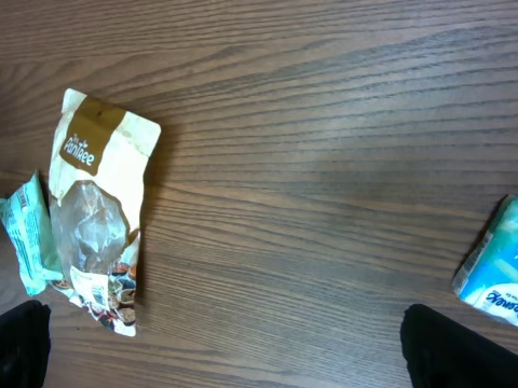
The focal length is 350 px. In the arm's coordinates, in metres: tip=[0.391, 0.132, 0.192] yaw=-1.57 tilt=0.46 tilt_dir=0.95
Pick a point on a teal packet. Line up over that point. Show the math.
Teal packet: pixel (23, 213)
Going straight down, the gripper lands at: (330, 197)
Error right in the picture ~ -0.328 m
Error up in the picture ~ -0.039 m
Picture right, in the arm's axes = (cos(yaw), sin(yaw)) = (cos(-1.57), sin(-1.57)) = (0.001, -1.000)
Picture up, in the arm's axes = (-sin(yaw), cos(yaw)) = (1.000, 0.001)
Move = error right * picture right + error up * picture up = -0.328 * (0.001, -1.000) + (-0.039) * (1.000, 0.001) = (-0.039, 0.328) m
Target = tip + move = (0.391, 0.132) + (-0.039, 0.328) = (0.352, 0.460) m
Distance to move = sqrt((-0.039)**2 + 0.328**2) = 0.330 m
Lined up to begin with (within 0.02 m)? 0.330 >= 0.02, so no
